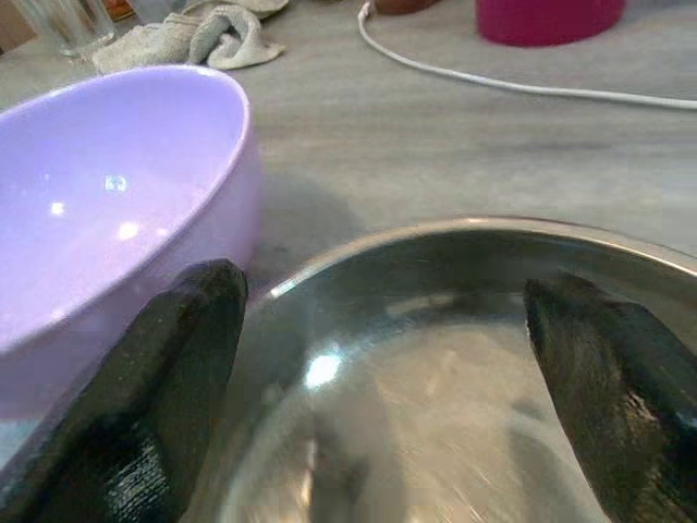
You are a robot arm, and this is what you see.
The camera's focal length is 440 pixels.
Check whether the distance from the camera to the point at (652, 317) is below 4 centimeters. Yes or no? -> no
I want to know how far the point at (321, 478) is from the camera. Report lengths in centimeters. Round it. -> 11
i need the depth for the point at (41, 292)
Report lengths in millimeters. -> 178
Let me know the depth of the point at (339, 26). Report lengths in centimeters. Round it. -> 32
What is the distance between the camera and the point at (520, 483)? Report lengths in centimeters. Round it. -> 10
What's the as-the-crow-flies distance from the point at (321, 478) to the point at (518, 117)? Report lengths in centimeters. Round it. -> 17
